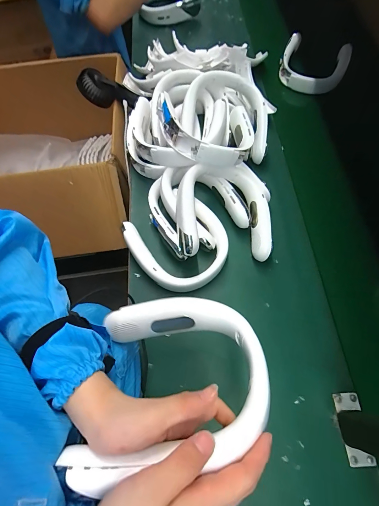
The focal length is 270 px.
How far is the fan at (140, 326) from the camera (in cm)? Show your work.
Edge pixels: (65, 447), (251, 447)
Physical size ≈ 20.0 cm
Size in pixels = 251 − 65 = 186 px
Depth = focal length × physical size ÷ size in pixels = 270 × 20.0 ÷ 186 = 29.0 cm
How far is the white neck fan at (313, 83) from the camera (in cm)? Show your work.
Edge pixels: (281, 57), (345, 72)
Physical size ≈ 19.3 cm
Size in pixels = √((345 − 281)² + (72 − 57)²) = 66 px
Depth = focal length × physical size ÷ size in pixels = 270 × 19.3 ÷ 66 = 79.0 cm
